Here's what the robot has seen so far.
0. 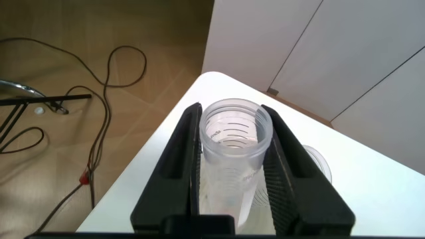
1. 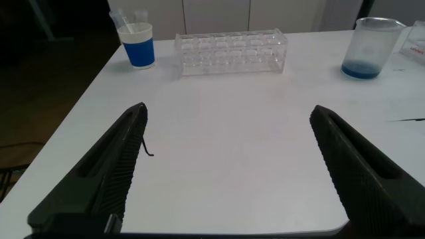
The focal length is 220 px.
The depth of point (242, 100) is 16.2 inches.
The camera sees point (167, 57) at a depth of 22.3 inches.
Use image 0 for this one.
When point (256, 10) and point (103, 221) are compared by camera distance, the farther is point (256, 10).
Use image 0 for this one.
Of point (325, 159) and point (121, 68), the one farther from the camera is point (121, 68).
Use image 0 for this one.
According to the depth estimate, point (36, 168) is 35.4 inches from the camera.
